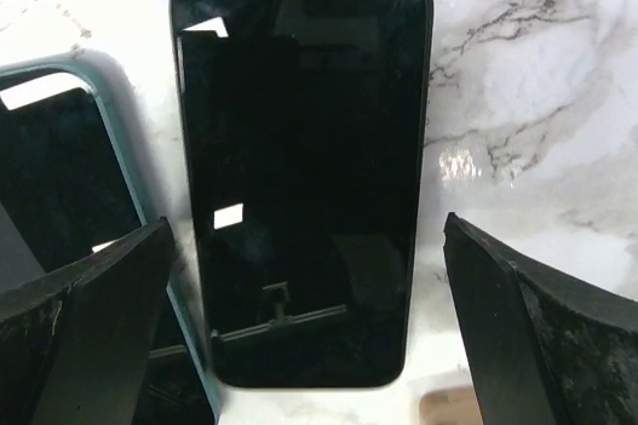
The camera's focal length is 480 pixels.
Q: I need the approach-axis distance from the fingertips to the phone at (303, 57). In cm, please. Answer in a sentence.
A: Projected onto the approach axis, the distance from the fingertips to the phone at (303, 57) comes to 3.1 centimetres.
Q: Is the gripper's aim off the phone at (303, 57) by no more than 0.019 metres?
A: No
